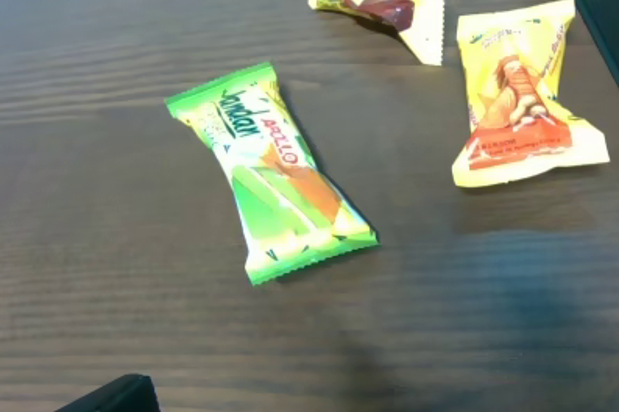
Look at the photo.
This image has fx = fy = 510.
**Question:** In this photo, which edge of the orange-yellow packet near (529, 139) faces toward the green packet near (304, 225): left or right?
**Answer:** left

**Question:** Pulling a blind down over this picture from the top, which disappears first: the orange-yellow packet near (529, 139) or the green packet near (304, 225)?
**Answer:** the orange-yellow packet

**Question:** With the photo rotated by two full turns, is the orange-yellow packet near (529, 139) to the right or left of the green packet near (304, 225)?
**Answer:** right

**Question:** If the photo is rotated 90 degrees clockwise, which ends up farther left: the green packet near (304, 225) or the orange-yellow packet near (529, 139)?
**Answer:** the green packet

